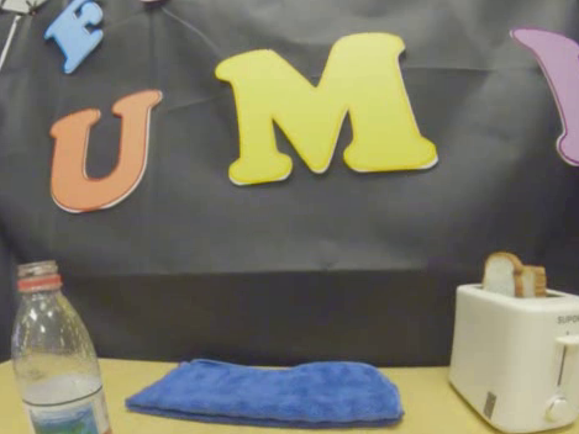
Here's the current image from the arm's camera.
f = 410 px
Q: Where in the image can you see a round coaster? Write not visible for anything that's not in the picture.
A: not visible
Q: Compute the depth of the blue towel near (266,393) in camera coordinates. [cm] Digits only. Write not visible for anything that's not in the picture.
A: 45.2
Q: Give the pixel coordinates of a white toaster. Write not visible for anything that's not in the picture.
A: (520,359)
